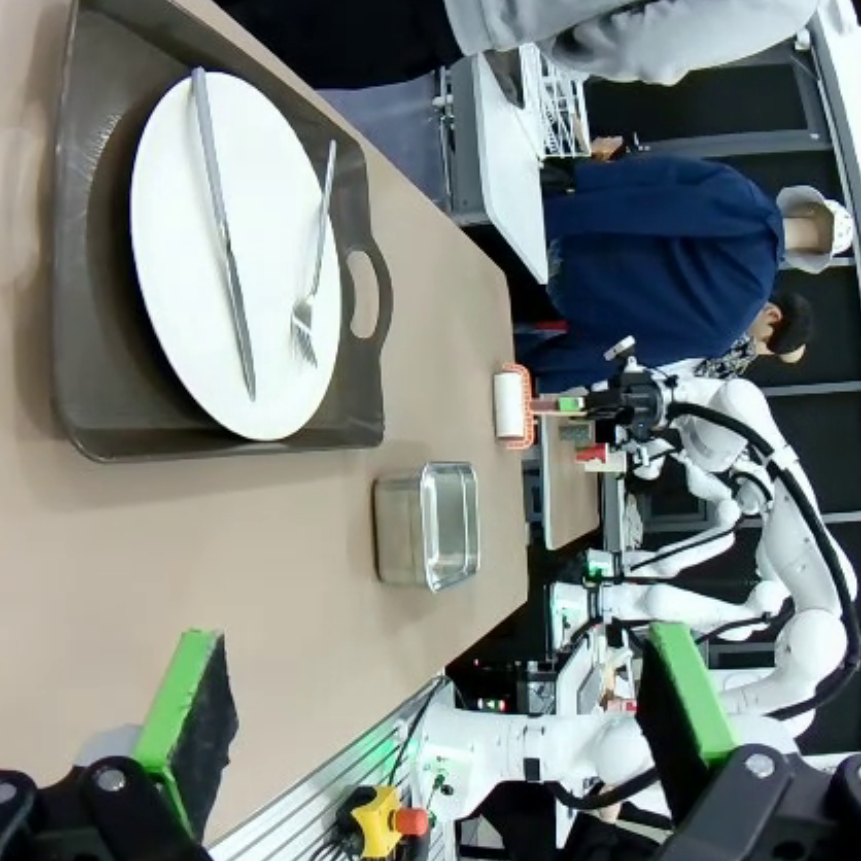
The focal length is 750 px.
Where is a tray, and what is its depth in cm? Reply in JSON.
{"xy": [124, 406], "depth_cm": 39.6}
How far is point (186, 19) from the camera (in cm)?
41.6
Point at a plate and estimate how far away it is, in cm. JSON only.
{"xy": [270, 184], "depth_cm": 52.8}
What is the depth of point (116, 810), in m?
0.09
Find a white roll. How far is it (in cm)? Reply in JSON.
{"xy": [507, 386], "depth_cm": 119.7}
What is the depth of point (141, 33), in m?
0.40
